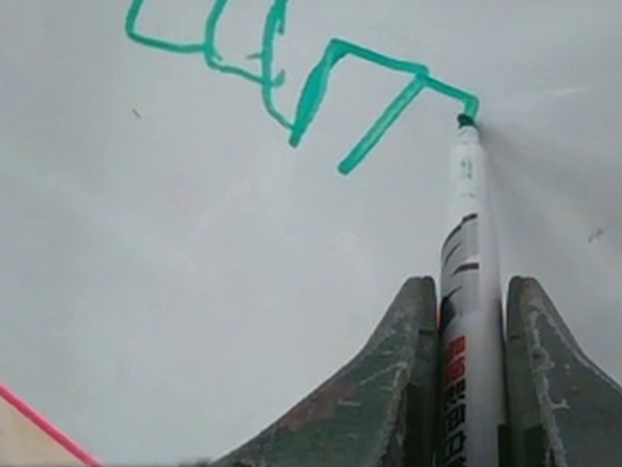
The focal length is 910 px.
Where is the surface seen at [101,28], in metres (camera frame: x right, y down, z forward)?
(-0.052, -0.053, 0.247)

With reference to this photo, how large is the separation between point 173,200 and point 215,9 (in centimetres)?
6.5

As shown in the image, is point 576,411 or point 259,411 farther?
point 259,411

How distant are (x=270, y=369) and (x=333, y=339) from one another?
0.03 metres

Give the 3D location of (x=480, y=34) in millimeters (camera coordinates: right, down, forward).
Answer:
(34, -40, 179)

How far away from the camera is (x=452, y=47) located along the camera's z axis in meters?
0.18

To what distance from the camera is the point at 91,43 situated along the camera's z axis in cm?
25.2

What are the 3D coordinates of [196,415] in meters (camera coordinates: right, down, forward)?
(-0.035, 0.059, 0.314)

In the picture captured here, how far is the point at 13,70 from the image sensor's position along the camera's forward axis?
0.28m

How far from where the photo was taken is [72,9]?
0.25m

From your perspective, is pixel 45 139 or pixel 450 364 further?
pixel 45 139

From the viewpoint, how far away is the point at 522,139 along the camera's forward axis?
18.5 cm

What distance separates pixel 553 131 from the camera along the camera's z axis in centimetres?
17.9

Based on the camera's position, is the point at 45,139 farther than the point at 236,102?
Yes

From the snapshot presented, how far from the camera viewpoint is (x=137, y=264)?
0.29 meters

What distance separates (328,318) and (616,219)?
9.3 centimetres

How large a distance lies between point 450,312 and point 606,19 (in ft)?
0.24

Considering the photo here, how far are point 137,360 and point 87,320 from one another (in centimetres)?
2.2

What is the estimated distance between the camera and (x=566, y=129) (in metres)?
0.18

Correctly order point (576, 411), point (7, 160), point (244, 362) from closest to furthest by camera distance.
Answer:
1. point (576, 411)
2. point (244, 362)
3. point (7, 160)

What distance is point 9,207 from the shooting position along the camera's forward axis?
317 mm

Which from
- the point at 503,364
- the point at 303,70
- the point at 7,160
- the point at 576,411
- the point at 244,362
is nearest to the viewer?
the point at 576,411

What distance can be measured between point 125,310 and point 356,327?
0.298ft
